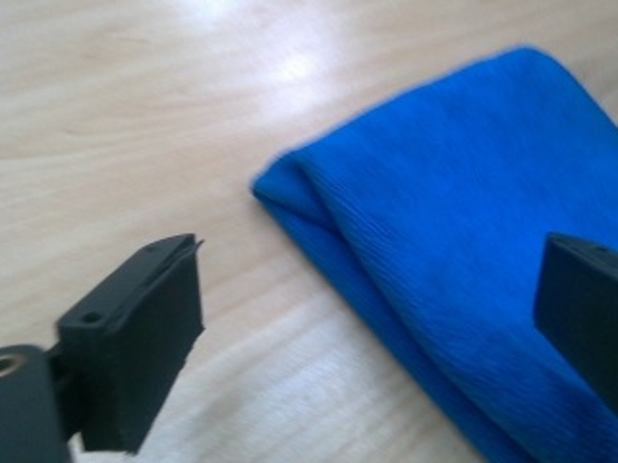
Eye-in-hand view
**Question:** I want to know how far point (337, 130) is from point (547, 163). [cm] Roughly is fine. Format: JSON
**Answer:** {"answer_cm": 9}

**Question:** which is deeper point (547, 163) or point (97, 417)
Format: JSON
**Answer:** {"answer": "point (547, 163)"}

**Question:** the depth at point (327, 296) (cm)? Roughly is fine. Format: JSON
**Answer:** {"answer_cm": 15}

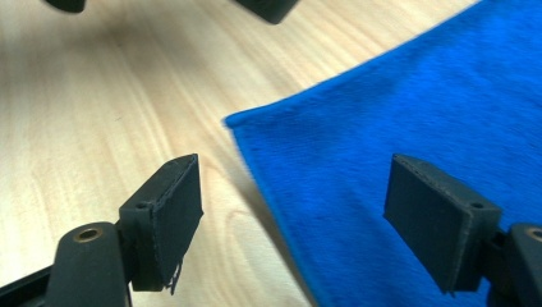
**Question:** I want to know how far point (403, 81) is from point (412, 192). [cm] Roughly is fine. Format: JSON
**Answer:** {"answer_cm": 9}

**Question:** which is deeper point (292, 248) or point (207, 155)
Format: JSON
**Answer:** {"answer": "point (207, 155)"}

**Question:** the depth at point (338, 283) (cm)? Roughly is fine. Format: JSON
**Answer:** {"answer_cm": 11}

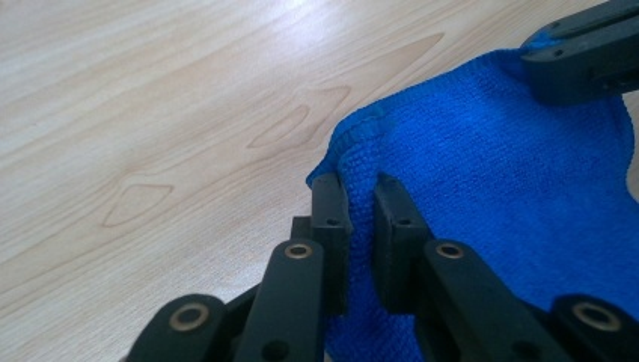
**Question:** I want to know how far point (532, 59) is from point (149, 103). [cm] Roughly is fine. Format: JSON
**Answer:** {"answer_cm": 17}

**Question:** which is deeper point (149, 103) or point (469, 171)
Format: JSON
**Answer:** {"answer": "point (149, 103)"}

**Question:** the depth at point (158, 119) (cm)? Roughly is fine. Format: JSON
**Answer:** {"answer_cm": 16}

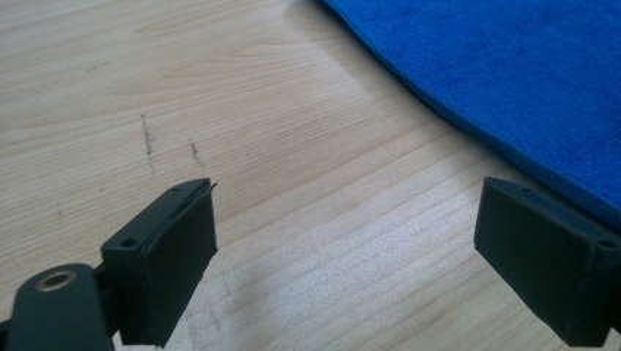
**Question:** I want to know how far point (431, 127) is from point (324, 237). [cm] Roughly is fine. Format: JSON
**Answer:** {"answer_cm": 8}

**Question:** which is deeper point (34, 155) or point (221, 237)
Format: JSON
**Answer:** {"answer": "point (34, 155)"}

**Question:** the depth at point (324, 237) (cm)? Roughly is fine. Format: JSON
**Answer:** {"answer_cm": 13}

